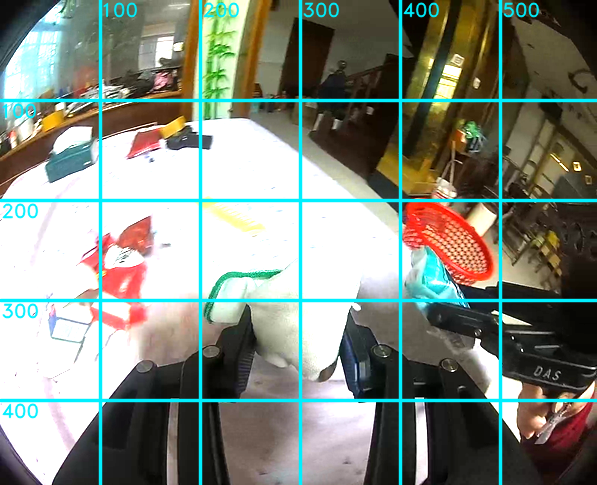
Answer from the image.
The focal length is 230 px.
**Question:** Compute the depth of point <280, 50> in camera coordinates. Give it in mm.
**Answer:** 3221 mm.

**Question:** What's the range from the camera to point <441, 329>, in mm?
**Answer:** 128 mm.

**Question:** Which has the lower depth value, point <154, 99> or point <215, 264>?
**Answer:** Point <215, 264>.

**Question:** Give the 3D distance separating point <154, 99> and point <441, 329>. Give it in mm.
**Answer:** 986 mm.

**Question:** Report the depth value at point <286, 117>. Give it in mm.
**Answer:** 3644 mm.

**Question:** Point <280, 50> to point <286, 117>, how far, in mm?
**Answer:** 1558 mm.

